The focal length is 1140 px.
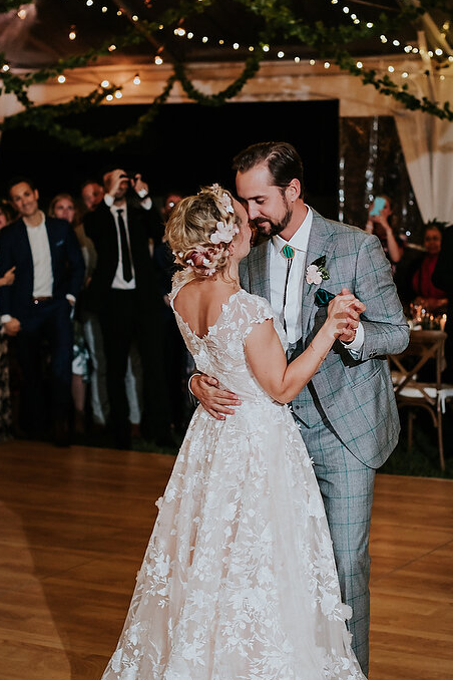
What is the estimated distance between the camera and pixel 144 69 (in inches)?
422

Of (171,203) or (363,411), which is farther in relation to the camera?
(171,203)

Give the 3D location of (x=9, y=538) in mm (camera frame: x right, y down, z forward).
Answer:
(-1016, 926, 5414)

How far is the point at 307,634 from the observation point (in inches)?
113

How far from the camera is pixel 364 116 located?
10.0m

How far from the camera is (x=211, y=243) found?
2.83 meters

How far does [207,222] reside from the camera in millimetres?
2826

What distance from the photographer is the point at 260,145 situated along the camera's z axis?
297cm

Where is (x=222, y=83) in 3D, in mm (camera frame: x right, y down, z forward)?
(-33, -2357, 10436)

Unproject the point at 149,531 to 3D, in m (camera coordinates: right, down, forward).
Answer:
(-0.36, 0.91, 5.47)

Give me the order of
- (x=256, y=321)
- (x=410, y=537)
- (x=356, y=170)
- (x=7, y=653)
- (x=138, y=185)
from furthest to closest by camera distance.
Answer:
1. (x=356, y=170)
2. (x=138, y=185)
3. (x=410, y=537)
4. (x=7, y=653)
5. (x=256, y=321)

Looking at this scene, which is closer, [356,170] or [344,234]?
[344,234]

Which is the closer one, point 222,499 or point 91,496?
point 222,499

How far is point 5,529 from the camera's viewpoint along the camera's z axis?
5.58 m

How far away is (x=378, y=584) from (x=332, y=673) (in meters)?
1.73

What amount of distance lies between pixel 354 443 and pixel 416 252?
7.14 meters

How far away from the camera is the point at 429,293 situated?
7.75 metres

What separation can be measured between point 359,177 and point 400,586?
6.06 m

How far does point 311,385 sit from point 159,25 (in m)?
6.43

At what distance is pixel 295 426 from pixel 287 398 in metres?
0.16

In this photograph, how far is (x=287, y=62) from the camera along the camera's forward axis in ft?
33.6

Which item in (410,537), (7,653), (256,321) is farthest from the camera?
(410,537)

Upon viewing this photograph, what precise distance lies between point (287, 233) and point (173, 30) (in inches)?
290
